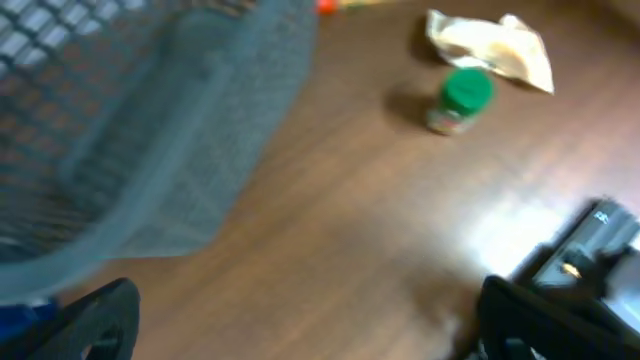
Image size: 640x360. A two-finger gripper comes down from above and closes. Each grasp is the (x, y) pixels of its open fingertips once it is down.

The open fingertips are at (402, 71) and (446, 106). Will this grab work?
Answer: No

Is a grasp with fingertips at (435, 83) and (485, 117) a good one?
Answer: Yes

